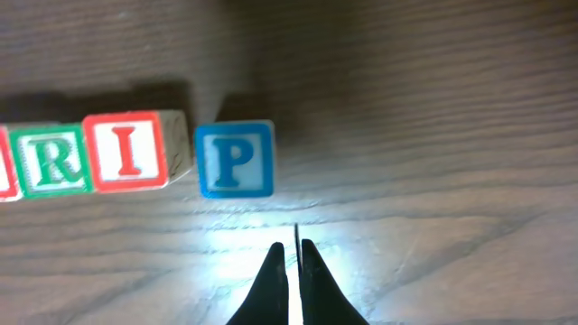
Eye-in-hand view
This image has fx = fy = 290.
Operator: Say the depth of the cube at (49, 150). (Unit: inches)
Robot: 4.5 inches
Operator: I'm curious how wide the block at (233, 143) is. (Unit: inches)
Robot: 1.2 inches
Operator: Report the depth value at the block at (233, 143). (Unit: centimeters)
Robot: 11.4 centimeters
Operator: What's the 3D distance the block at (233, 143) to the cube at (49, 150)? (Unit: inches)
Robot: 2.9 inches
